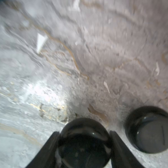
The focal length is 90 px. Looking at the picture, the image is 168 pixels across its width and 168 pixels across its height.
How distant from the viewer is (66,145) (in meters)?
0.075

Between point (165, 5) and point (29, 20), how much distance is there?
130 millimetres

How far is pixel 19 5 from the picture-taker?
0.304 ft

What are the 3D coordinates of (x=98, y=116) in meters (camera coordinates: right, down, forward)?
(0.018, 0.037, 0.115)

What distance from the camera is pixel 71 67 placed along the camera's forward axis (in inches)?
4.06

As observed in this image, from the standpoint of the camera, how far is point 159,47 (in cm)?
9.3

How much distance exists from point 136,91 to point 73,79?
0.072 metres

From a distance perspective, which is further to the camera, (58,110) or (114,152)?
(58,110)

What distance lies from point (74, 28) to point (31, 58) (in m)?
0.055

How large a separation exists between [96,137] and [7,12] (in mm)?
139

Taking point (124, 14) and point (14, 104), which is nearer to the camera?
point (124, 14)

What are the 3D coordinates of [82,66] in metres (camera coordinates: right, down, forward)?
(-0.002, -0.018, 0.102)

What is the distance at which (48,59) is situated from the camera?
0.338 feet

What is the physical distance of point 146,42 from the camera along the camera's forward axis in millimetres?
92

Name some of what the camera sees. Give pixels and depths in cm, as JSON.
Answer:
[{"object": "veined marble tabletop", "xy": [14, 87], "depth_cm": 11.3}]

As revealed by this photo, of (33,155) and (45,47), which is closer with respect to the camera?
(45,47)

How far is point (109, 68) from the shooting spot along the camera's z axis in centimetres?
10.1

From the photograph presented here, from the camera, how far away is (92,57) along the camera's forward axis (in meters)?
0.099
